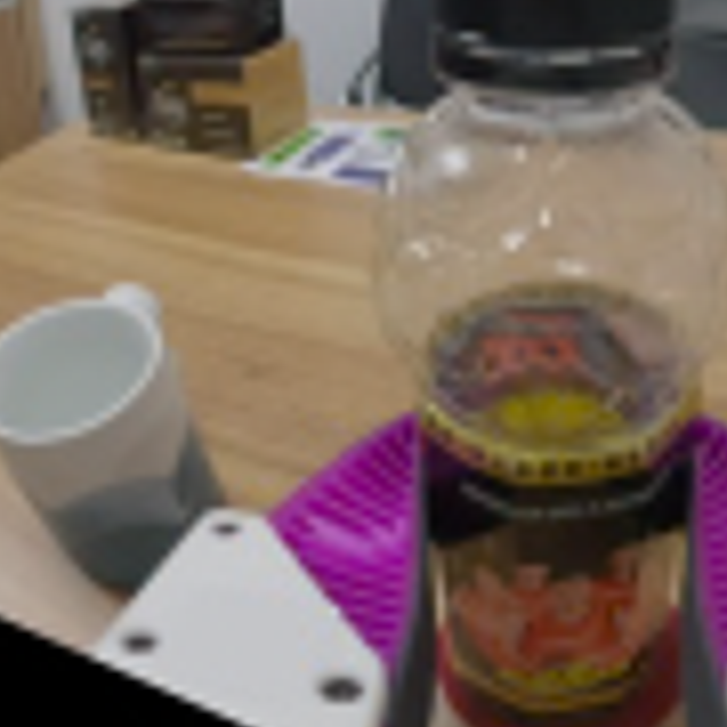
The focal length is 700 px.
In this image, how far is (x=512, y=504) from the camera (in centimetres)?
11.4

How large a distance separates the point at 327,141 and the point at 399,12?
3.200 feet

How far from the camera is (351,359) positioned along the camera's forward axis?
0.40 meters

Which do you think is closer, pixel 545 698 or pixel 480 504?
pixel 480 504

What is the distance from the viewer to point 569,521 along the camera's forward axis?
0.371ft

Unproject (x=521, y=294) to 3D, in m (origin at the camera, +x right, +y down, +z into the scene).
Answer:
(0.021, -0.009, 0.093)

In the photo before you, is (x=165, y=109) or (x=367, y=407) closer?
(x=367, y=407)

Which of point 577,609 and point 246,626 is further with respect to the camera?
point 577,609

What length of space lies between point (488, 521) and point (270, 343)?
0.31m

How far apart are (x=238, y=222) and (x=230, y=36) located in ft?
0.59

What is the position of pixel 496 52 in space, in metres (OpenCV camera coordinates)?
(0.017, -0.041, 0.085)

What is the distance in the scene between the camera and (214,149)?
66.1cm

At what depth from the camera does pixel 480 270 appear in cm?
9.4

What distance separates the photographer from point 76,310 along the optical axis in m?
0.29

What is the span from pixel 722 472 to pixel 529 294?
5.4cm

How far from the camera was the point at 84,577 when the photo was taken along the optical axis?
0.29 meters

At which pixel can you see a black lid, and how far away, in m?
(553,20), 0.079 m

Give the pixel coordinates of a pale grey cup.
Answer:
(92, 416)

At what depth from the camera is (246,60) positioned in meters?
0.58
